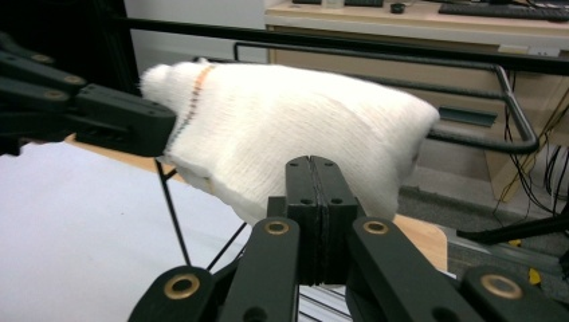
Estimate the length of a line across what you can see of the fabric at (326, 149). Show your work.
Actual size ≈ 11.7 cm
Edge pixels: (170, 136), (416, 157)
Size in pixels = √((416 - 170)² + (157 - 136)²) = 247 px
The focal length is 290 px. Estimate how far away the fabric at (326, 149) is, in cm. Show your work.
Distance = focal length × actual size / size in pixels = 290 × 11.7 / 247 = 13.7 cm
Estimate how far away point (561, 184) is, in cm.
127.9
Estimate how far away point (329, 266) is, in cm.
7.8
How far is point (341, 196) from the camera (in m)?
0.08
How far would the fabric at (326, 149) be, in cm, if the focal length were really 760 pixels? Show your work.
Distance = focal length × actual size / size in pixels = 760 × 11.7 / 247 = 36.0 cm
